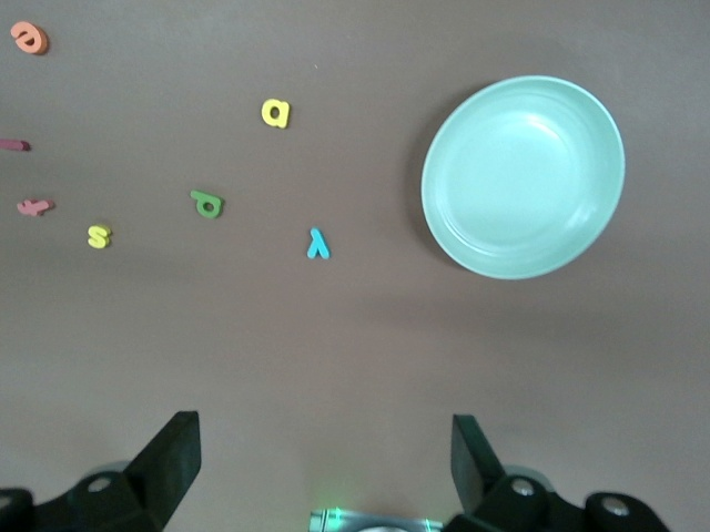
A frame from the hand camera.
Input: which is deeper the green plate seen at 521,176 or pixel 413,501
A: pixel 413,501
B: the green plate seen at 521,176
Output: A
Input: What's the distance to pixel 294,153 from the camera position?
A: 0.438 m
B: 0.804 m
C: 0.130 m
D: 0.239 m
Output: A
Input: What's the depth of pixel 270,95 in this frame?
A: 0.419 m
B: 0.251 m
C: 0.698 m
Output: A
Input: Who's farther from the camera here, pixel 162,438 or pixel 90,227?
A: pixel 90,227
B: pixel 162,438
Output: A
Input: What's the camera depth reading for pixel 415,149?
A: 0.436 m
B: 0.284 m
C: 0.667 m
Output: A
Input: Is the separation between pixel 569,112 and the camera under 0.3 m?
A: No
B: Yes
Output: A
